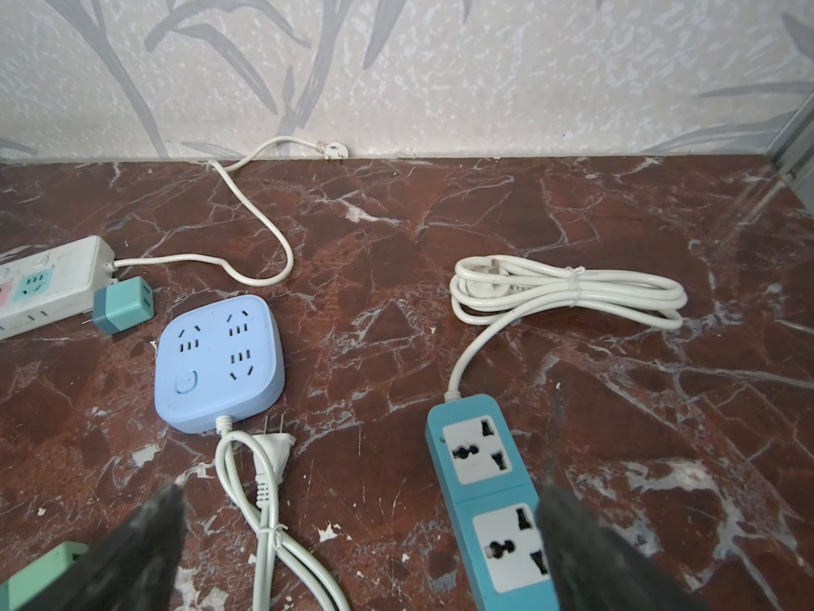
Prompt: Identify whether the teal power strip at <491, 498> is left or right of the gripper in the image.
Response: right

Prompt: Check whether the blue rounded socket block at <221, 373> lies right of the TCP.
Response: No.

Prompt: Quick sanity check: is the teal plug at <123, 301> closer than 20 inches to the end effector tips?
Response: Yes.

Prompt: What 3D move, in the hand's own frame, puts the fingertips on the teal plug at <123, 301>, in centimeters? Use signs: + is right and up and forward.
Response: (-22.0, -6.9, 24.4)

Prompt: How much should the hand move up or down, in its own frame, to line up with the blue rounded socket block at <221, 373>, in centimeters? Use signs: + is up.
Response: -8.8

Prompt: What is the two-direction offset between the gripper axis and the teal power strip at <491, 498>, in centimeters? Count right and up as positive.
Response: (8.1, -10.5)

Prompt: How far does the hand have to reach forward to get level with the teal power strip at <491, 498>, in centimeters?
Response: 7.5

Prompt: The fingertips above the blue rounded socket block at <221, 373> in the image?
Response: No.

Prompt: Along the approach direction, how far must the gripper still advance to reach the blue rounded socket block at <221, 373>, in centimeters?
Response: 16.4

